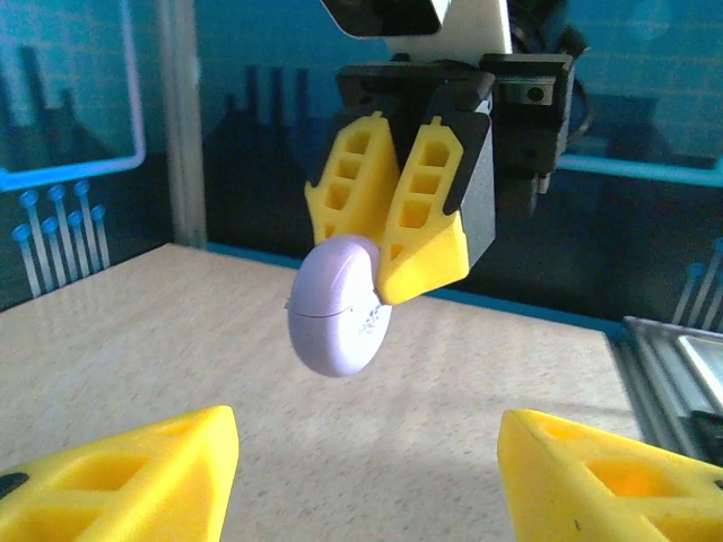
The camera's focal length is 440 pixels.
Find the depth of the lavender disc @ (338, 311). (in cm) 13.4 centimetres.
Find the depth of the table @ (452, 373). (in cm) 47.5 centimetres.
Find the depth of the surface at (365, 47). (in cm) 61.8 centimetres.
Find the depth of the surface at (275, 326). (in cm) 53.7 centimetres.
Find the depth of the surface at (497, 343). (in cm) 53.7 centimetres.
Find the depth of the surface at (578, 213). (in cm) 60.0 centimetres.
